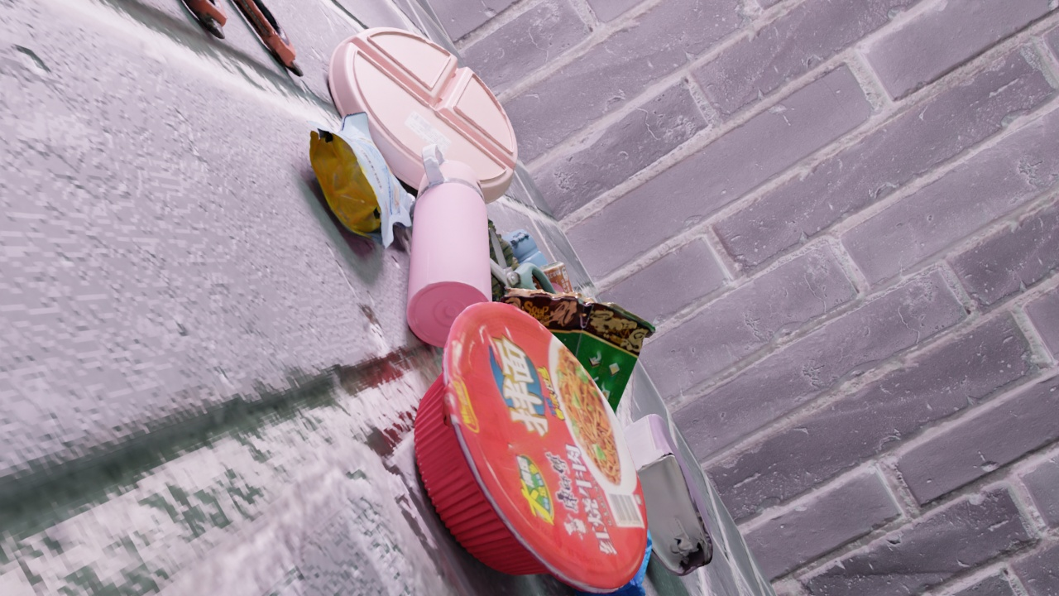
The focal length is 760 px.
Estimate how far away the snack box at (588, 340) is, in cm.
69.7
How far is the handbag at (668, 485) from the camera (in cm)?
95.7
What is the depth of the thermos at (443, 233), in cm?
63.5
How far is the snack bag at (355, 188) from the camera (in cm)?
62.9
